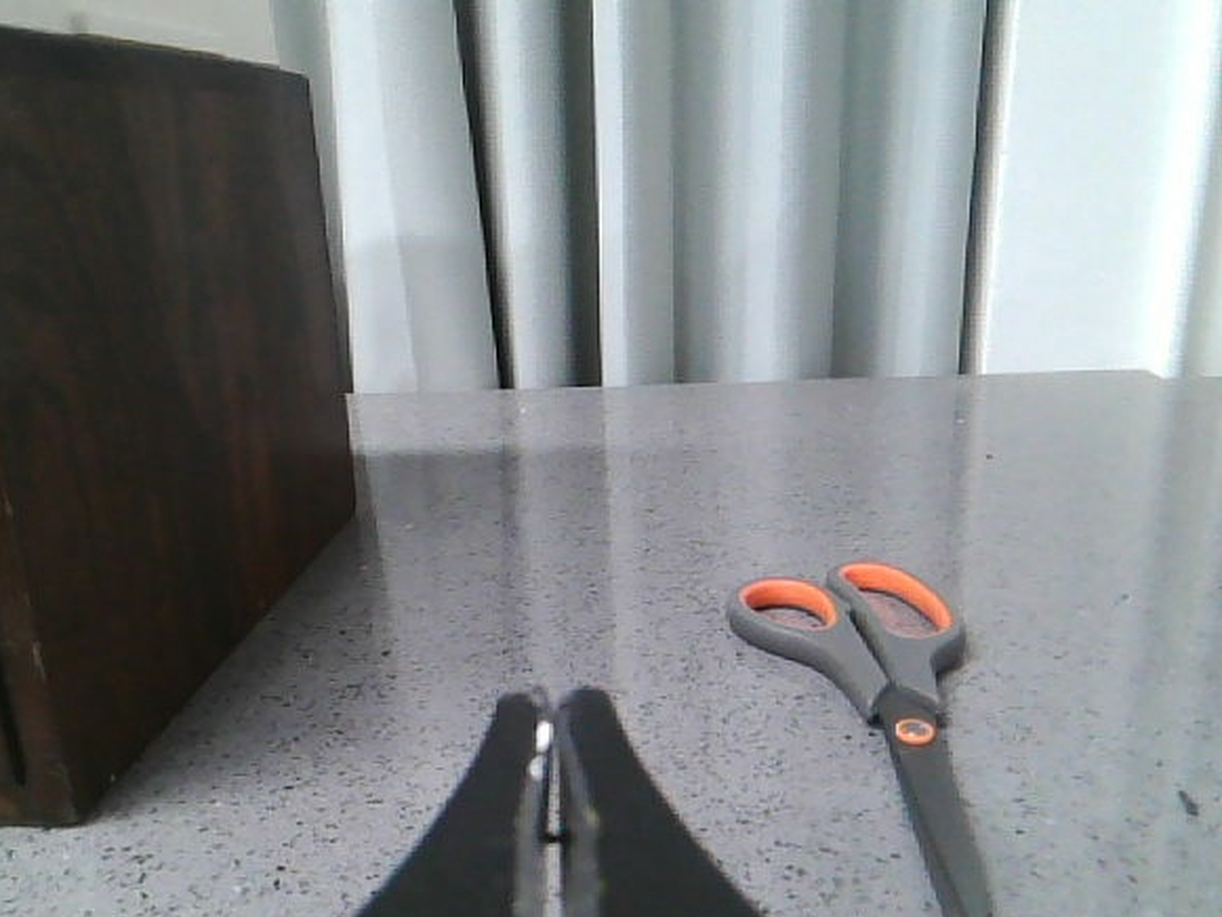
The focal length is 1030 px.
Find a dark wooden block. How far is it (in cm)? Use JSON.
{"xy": [102, 211], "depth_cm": 29.3}
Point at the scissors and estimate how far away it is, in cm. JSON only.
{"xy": [888, 671], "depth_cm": 32.9}
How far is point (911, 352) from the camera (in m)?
0.741
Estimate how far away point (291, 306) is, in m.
0.429
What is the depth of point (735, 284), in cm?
73.9
